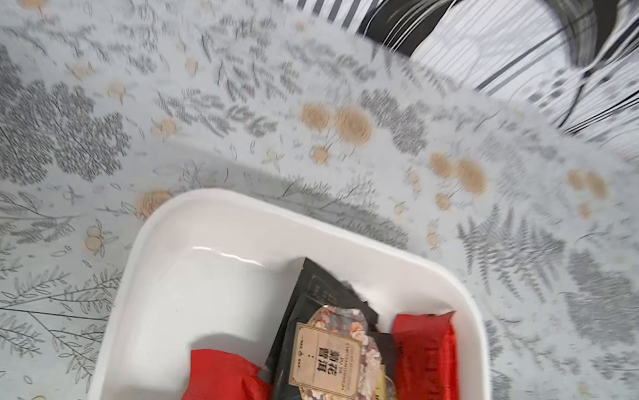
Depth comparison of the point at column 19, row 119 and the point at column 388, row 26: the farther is the point at column 388, row 26.
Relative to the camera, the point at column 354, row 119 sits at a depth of 385 mm.
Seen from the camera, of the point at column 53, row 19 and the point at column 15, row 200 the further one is the point at column 53, row 19.
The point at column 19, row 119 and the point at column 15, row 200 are 57 mm apart.
